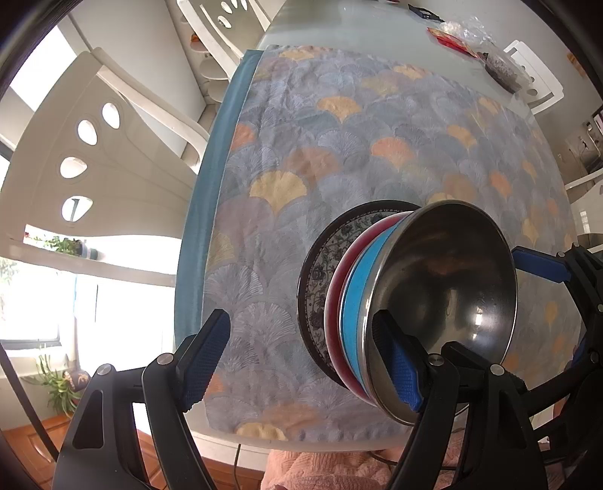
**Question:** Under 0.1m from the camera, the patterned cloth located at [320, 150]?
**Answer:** no

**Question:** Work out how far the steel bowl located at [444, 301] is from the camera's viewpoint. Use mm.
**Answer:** 138mm

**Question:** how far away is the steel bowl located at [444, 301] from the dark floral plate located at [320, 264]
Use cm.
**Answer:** 10cm

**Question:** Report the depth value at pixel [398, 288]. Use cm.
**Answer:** 14cm

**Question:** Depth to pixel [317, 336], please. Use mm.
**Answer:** 181mm

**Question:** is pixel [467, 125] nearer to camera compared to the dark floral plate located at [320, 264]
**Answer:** no

